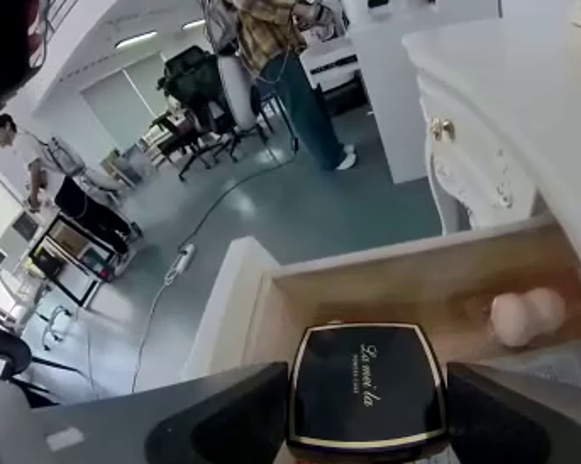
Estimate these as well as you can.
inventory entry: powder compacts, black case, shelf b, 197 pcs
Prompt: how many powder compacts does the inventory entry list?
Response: 197 pcs

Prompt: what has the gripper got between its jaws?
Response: a black compact case with gold trim

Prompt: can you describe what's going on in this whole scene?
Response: it's a tilted view of a bright room with a grey-green floor, office chairs, cables and white furniture, with an open wooden drawer up close. a gripper is at the bottom of the view, and two people are standing further back, one on the left and one near the top.

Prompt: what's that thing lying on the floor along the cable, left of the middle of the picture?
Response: it looks like a white power strip.

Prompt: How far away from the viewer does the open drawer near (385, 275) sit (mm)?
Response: The open drawer near (385, 275) appears at a camera distance of 199 mm.

